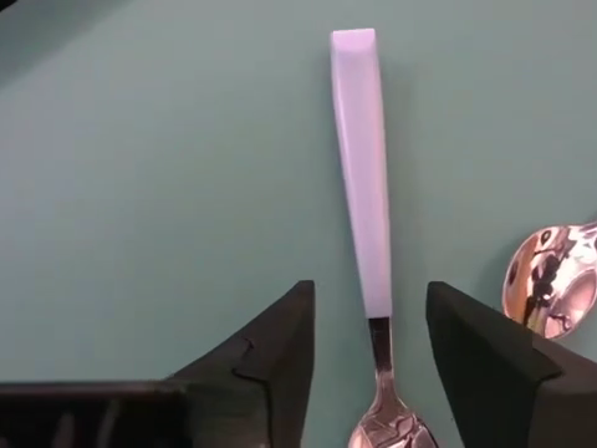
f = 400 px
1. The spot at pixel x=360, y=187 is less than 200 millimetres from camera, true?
Yes
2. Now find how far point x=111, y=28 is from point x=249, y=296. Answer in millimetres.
99
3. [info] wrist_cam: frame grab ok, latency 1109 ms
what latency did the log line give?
1109 ms
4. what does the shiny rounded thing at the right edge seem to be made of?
polished metal
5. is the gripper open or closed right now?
it's open
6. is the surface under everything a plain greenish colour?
yes, it's a plain grey-green surface.
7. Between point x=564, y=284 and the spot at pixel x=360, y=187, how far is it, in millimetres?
71
